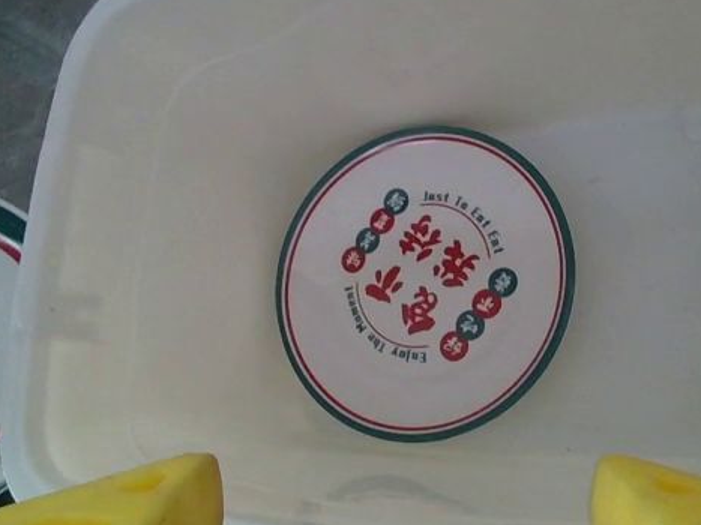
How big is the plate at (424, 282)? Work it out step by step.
Real size ≈ 17.7 cm
Edges: (425, 129), (425, 440)
Apparent size = 440 - 129 = 311 px
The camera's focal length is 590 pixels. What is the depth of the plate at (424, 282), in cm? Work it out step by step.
Distance = focal length · real size / apparent size = 590 · 17.7 / 311 = 33.6 cm
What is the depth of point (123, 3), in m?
0.260
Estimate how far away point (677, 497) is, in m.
0.075
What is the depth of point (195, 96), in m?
0.310
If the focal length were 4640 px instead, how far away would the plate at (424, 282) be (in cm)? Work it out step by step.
Distance = focal length · real size / apparent size = 4640 · 17.7 / 311 = 264.1 cm
